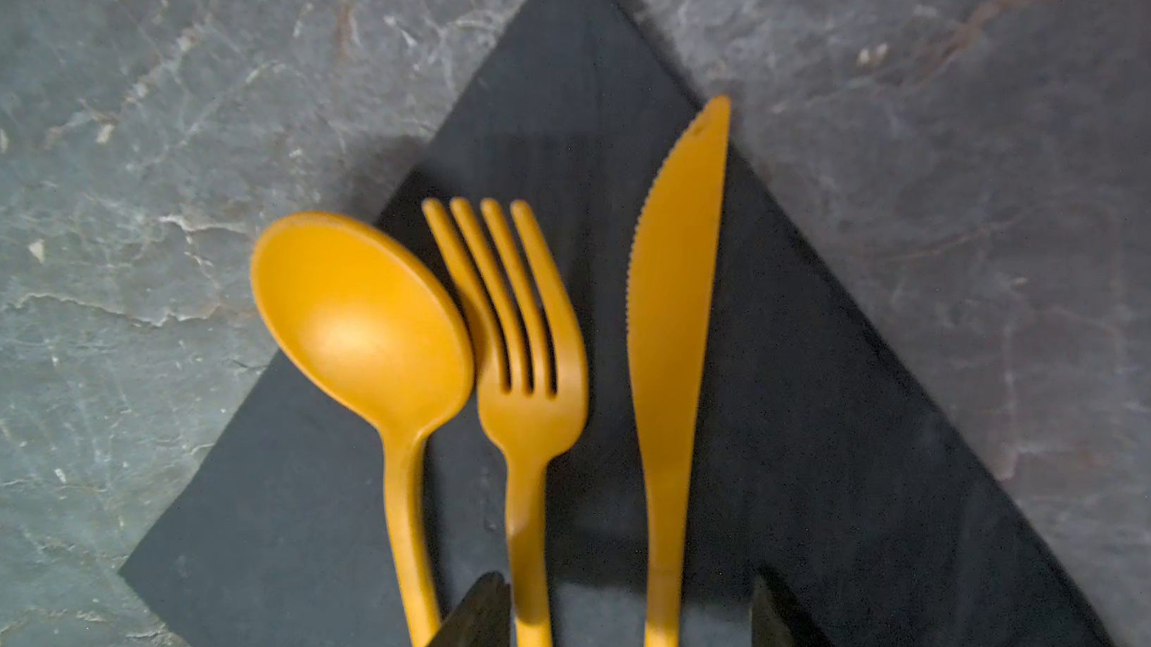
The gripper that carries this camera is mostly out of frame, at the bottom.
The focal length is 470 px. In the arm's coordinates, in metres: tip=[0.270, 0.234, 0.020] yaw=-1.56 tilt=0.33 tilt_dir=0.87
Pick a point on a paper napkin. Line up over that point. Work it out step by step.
Paper napkin: pixel (808, 480)
Spot straight below the gripper: (632, 581)
Offset right in the image: about 0.033 m
Offset up in the image: about 0.027 m
Image right, in the arm's axes = (cos(yaw), sin(yaw)) = (cos(-1.56), sin(-1.56)) = (0.011, -1.000)
Image up, in the arm's axes = (-sin(yaw), cos(yaw)) = (1.000, 0.011)
Move = offset right * image right + offset up * image up = 0.033 * (0.011, -1.000) + 0.027 * (1.000, 0.011) = (0.027, -0.033) m
Target = tip + move = (0.270, 0.234) + (0.027, -0.033) = (0.297, 0.201) m
Length of the move = sqrt(0.027^2 + (-0.033)^2) = 0.043 m
Lined up before moving (within 0.02 m)? 0.043 >= 0.02, so no
